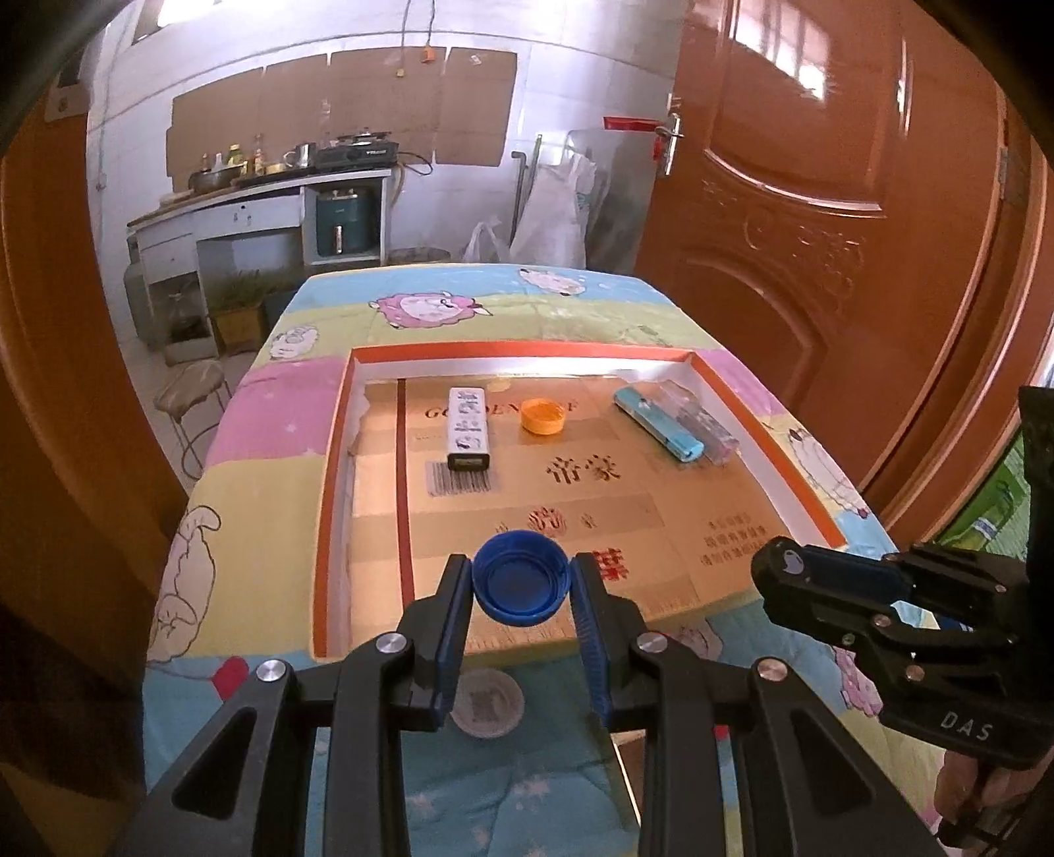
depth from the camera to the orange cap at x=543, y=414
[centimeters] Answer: 27.6
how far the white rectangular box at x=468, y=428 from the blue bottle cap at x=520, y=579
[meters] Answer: 0.142
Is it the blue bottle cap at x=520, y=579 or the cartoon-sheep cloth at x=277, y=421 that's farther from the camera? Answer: cartoon-sheep cloth
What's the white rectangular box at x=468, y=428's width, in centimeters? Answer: 2.5
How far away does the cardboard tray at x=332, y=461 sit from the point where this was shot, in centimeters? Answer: 20.0
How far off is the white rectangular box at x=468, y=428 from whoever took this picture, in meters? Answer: 0.250
